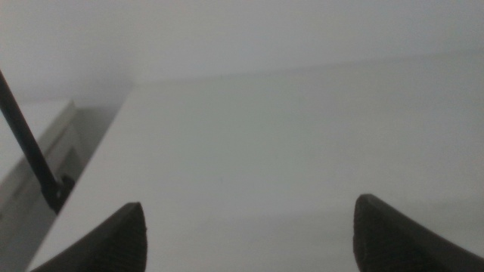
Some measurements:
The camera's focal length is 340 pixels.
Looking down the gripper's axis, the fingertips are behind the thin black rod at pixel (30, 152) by 30.2 centimetres.
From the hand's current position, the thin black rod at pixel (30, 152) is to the left.
